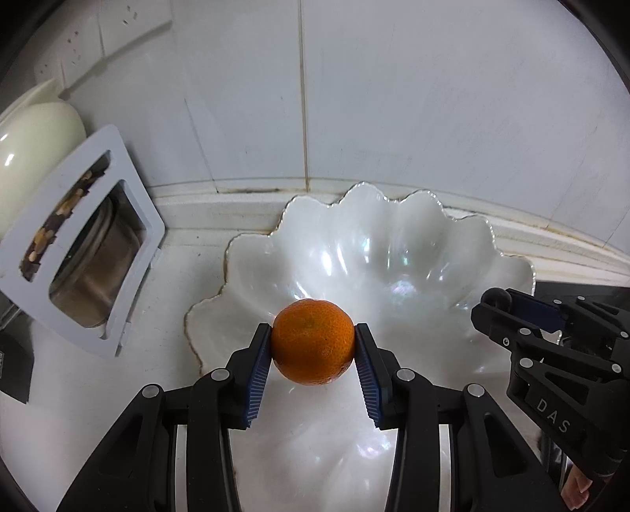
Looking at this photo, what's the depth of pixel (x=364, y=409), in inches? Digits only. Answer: 6.2
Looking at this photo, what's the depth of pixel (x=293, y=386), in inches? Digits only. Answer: 6.4
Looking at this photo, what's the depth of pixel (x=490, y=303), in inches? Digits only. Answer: 5.1
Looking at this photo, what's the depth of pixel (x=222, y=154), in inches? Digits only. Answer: 8.4
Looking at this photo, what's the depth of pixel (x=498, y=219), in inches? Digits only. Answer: 9.0
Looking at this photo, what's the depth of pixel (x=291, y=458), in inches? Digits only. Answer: 4.9
